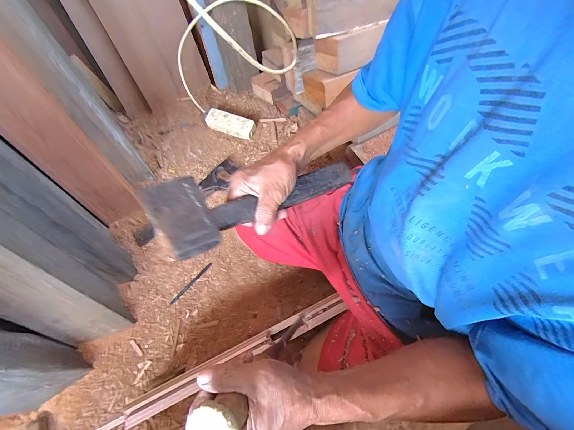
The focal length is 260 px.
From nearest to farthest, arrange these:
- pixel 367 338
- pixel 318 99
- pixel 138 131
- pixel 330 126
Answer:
pixel 330 126 → pixel 367 338 → pixel 318 99 → pixel 138 131

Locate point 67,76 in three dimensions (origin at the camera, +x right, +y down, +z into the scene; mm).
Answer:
(-456, -288, 540)

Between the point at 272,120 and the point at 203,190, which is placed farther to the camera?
the point at 272,120

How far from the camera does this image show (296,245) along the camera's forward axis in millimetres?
563

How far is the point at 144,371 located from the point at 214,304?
0.694ft

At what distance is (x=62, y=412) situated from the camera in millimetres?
577

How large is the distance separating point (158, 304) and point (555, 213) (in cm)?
72.6

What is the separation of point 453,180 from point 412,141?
0.240 ft

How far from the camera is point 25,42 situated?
0.462m

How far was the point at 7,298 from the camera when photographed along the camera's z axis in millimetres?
454

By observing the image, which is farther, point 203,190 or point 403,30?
point 203,190

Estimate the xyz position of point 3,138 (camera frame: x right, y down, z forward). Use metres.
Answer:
(-0.542, -0.147, 0.498)

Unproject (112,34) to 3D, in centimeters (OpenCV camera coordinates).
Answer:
(-52.4, -54.3, 78.0)

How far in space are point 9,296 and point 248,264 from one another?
451 mm

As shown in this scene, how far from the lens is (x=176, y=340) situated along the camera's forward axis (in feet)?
2.100

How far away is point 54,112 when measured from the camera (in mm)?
529

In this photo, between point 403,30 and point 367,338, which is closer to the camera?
point 403,30

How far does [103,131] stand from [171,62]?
53.3cm

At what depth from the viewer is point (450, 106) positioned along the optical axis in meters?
0.224

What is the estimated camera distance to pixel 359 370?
0.301 metres

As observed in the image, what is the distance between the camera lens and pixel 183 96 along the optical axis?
0.883 metres

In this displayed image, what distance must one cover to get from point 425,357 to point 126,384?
2.168 ft

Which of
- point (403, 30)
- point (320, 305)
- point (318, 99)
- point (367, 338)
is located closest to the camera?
point (403, 30)
